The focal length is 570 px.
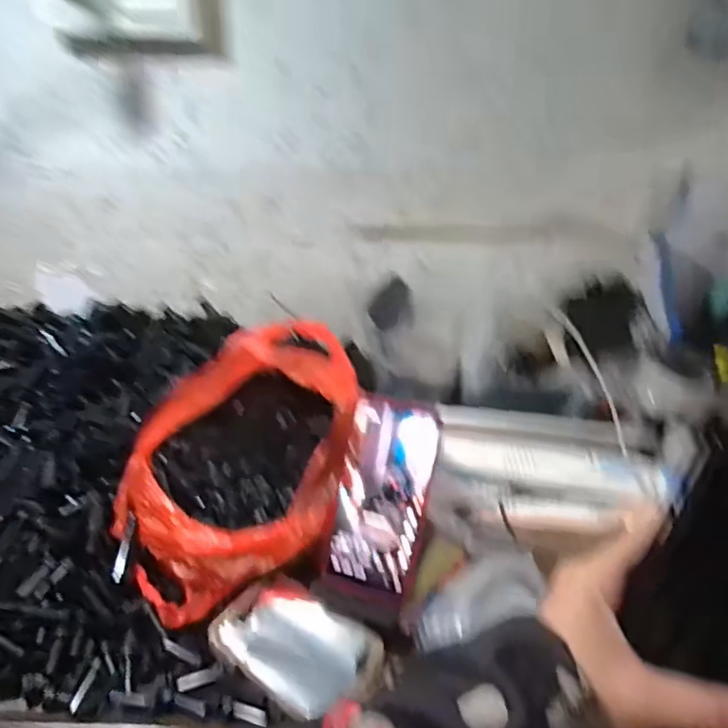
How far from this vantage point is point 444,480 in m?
0.66

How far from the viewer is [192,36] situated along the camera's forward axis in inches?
25.20

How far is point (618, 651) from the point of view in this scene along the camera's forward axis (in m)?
0.26

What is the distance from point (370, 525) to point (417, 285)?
38.6 centimetres

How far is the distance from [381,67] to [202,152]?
0.25 m

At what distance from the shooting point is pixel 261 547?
1.621 feet

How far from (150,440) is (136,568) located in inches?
4.82

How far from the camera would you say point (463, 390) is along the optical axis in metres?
0.71

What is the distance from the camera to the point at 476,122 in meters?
0.69

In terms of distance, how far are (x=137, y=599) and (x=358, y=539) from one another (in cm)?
20.6

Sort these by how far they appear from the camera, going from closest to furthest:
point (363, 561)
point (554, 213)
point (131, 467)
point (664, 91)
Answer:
1. point (363, 561)
2. point (131, 467)
3. point (664, 91)
4. point (554, 213)

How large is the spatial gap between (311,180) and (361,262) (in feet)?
0.41

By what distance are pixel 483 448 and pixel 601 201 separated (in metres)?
0.34

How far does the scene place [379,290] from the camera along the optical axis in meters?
0.70

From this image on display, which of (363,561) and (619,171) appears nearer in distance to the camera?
(363,561)

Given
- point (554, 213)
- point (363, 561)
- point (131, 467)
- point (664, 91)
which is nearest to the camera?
point (363, 561)

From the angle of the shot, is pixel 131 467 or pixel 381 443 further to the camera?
pixel 131 467

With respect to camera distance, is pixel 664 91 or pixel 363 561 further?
pixel 664 91

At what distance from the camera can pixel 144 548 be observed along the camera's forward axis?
1.754 ft

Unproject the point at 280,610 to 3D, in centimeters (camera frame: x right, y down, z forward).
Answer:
(-7.1, 20.8, 48.0)

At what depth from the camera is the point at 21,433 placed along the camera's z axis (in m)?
0.71

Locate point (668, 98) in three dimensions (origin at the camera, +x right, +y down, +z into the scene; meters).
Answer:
(0.342, -0.298, 0.638)

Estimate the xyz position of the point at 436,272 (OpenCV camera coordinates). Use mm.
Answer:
(98, -124, 768)
